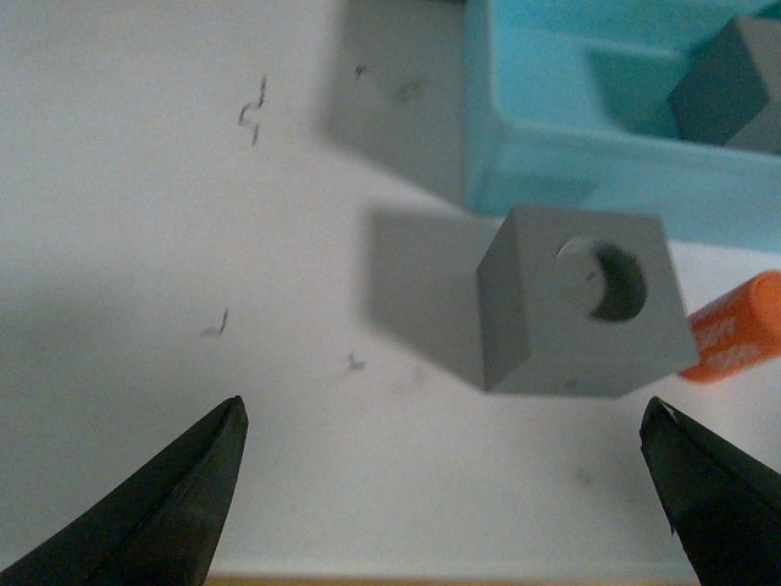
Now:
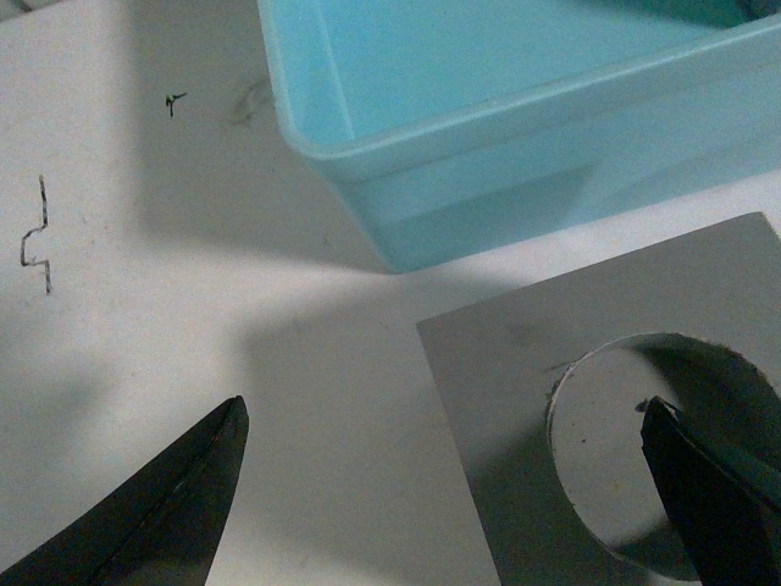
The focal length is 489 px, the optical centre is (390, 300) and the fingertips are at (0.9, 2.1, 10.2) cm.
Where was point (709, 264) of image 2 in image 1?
[636, 226]
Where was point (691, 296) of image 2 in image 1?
[625, 233]
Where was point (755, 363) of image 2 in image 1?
[640, 265]
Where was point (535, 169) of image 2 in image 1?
[577, 173]
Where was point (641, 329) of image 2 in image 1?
[601, 237]
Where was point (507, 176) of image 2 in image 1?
[565, 171]
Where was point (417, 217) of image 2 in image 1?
[514, 173]
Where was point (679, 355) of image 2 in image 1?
[610, 261]
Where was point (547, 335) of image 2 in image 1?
[565, 226]
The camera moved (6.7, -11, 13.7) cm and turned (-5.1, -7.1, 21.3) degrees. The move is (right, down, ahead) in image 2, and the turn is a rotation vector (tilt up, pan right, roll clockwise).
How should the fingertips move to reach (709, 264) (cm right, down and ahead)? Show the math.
Match in image 1: (636, 226)
Lens distortion: small
Without the rotation = (636, 226) rotated by (5.1, 7.1, -21.3) degrees = (666, 69)
Parallax in y = 69 - 264 = -195 px
Pixels from centre = 69 - 300 = -231 px
Depth = (focal length · move down - pixels from centre · move ahead) / parallax = (489 · (-11) - (-231) · 13.7) / (-195) = (-5379 - (-3164.7)) / (-195) = -2214.3 / (-195) = 11.4 cm
Right of the camera = (x - centre x) · depth / focal length = (709 - 390) · 11.4 / 489 = 7.4 cm
Down from the camera = (y - centre y) · depth / focal length = (264 - 300) · 11.4 / 489 = -0.8 cm
Offset = (right, down, depth) - fingertips = (7.4, -0.8, 11.4) - (0.9, 2.1, 10.2) = (6.5, -2.9, 1.2) cm
Would the fingertips close on that exact spot? no
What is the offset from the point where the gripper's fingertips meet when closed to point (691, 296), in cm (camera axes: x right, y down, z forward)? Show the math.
Match in image 1: (625, 233)
Lens distortion: small
Without the rotation = (625, 233) rotated by (5.1, 7.1, -21.3) degrees = (657, 82)
Parallax in y = 82 - 296 = -214 px
Pixels from centre = 82 - 300 = -218 px
Depth = (focal length · move down - pixels from centre · move ahead) / parallax = (489 · (-11) - (-218) · 13.7) / (-214) = (-5379 - (-2986.6)) / (-214) = -2392.4 / (-214) = 11.2 cm
Right of the camera = (x - centre x) · depth / focal length = (691 - 390) · 11.2 / 489 = 6.9 cm
Down from the camera = (y - centre y) · depth / focal length = (296 - 300) · 11.2 / 489 = -0.1 cm
Offset = (right, down, depth) - fingertips = (6.9, -0.1, 11.2) - (0.9, 2.1, 10.2) = (6.0, -2.2, 1.0) cm
Would the fingertips close on that exact spot? no
